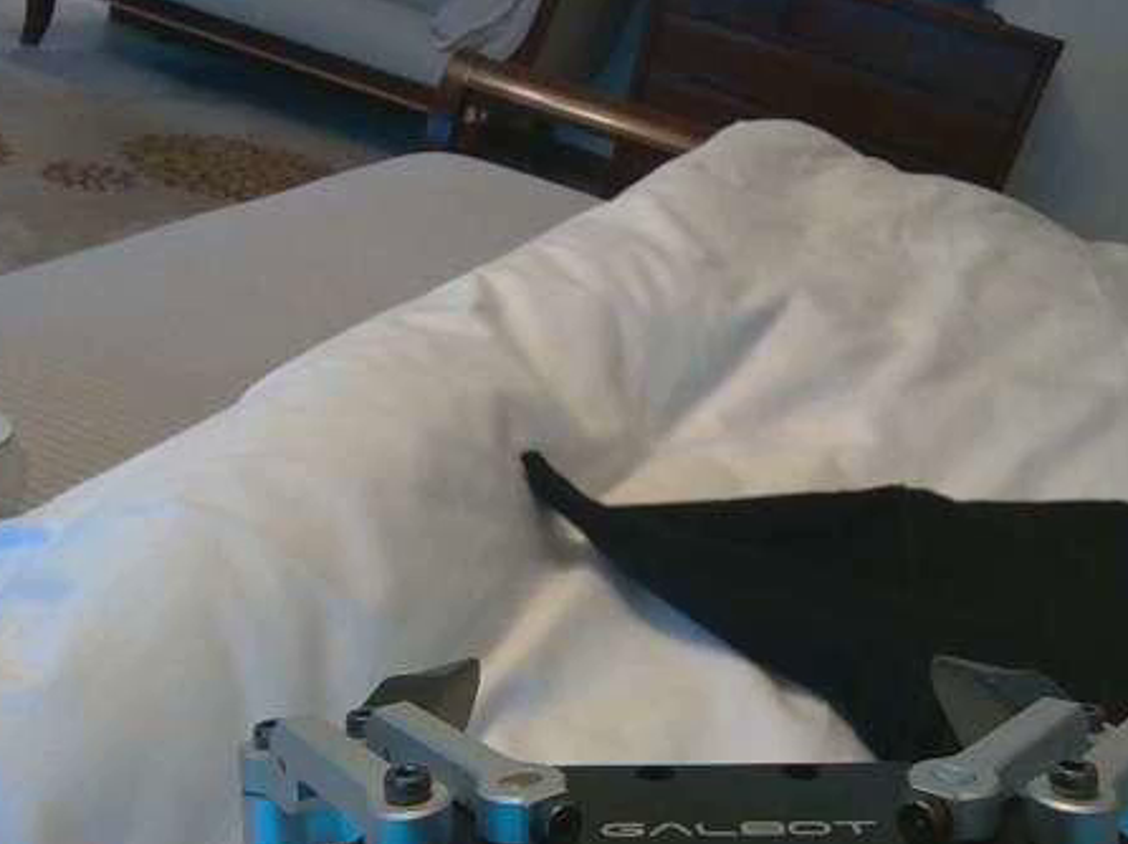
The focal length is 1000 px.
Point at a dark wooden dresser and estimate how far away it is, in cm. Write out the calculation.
Pixel: (911, 77)
Opposite edges: (649, 14), (1034, 111)
Size in pixels = sqrt((1034 - 649)^2 + (111 - 14)^2) = 397 px
Real size: about 112.7 cm
Distance = focal length * real size / size in pixels = 1000 * 112.7 / 397 = 283.9 cm
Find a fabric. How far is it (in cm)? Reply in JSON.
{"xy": [810, 317], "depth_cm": 69.4}
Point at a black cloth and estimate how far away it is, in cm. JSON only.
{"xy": [838, 587], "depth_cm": 40.3}
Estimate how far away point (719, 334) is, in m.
0.617
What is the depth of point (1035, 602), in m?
0.439
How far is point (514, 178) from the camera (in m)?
1.533
